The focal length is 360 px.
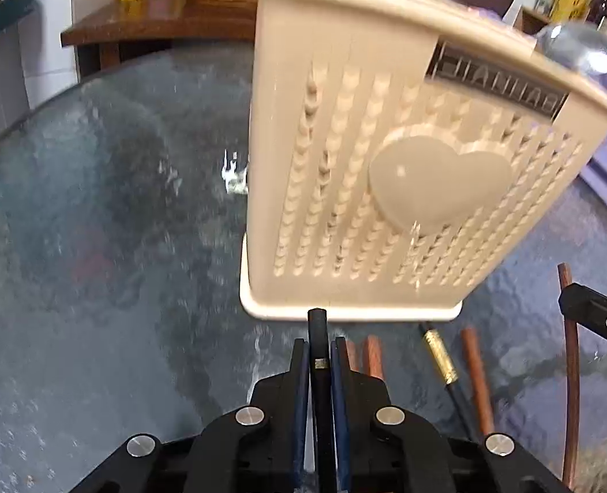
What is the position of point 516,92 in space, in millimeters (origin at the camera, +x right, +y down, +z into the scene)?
(67, -50, 91)

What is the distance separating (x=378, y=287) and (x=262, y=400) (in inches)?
3.97

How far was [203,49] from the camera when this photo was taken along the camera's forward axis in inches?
16.99

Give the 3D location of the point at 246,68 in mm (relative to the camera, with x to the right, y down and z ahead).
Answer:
(-73, -221, 398)

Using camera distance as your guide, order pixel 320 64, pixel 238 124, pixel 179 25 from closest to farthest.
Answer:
pixel 320 64
pixel 238 124
pixel 179 25

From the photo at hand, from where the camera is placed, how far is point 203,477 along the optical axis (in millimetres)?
57

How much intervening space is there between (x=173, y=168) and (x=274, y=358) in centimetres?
16.4

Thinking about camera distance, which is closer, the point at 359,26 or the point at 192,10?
the point at 359,26

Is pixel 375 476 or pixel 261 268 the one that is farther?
pixel 261 268

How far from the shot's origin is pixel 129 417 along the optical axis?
0.137 m

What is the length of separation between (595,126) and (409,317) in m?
0.141

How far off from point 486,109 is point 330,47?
54mm

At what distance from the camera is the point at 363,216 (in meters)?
0.134

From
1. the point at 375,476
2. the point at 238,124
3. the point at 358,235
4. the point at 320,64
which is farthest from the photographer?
the point at 238,124

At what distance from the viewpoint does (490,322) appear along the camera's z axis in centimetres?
20.7

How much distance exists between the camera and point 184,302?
0.600 feet

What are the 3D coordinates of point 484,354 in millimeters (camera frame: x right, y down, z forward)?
(110, 66, 189)

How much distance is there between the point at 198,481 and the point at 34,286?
0.183 metres

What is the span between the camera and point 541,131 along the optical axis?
10.2 cm

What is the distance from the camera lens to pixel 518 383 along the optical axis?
178 mm

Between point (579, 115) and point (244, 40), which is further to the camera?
point (244, 40)

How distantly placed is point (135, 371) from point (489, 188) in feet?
0.585

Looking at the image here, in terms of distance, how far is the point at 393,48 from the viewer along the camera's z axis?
8.3cm
